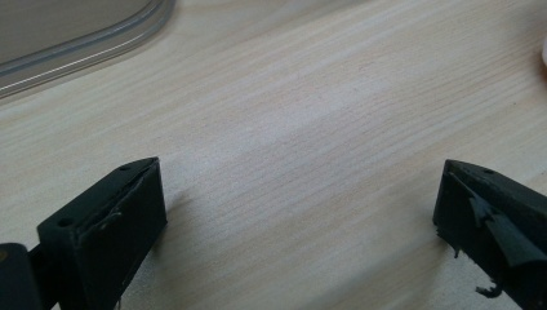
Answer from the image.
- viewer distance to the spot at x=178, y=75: 12.6 cm.
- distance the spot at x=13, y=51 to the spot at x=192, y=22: 8.4 cm.
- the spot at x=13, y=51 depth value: 13.1 cm.
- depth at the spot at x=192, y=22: 14.1 cm.
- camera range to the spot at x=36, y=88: 12.3 cm.
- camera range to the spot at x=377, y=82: 12.3 cm.
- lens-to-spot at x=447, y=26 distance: 13.8 cm.
